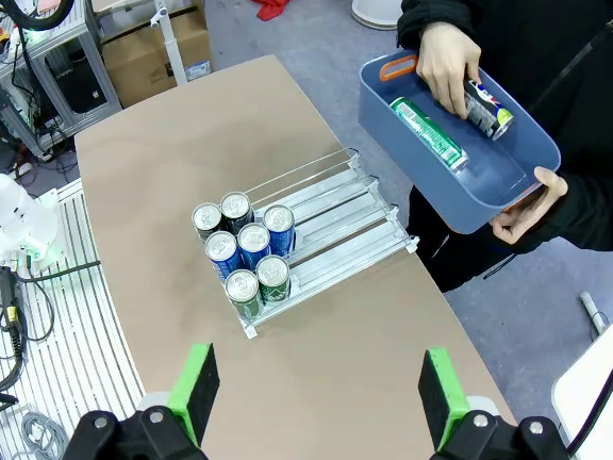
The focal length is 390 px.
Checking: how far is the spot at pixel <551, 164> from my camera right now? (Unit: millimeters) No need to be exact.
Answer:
491 mm
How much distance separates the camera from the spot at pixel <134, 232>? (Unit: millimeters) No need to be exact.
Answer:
763 mm
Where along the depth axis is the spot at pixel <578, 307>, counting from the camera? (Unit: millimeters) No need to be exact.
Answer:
1668 mm
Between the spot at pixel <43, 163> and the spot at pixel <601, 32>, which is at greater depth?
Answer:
The spot at pixel <43, 163>
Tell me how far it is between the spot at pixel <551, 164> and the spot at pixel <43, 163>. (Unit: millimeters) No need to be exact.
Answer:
2377 mm
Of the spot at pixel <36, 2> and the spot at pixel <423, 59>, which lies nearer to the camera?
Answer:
The spot at pixel <423, 59>
